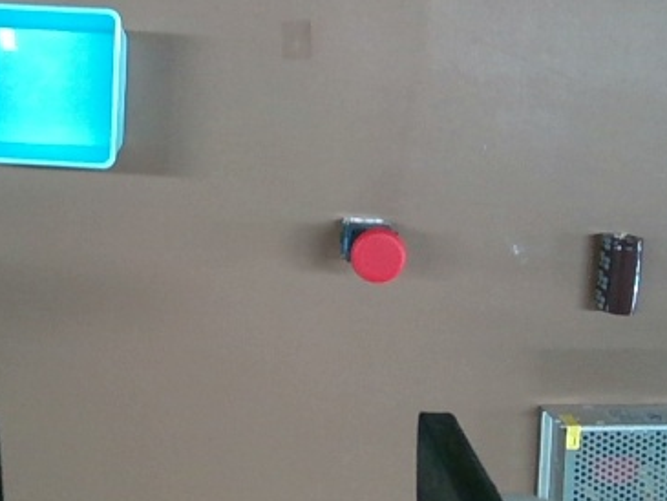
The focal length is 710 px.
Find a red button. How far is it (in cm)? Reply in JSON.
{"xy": [381, 249], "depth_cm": 48.9}
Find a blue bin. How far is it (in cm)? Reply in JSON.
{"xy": [10, 83], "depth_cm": 55.1}
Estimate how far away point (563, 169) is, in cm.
56.6
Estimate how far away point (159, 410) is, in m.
0.577
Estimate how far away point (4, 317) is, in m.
0.567
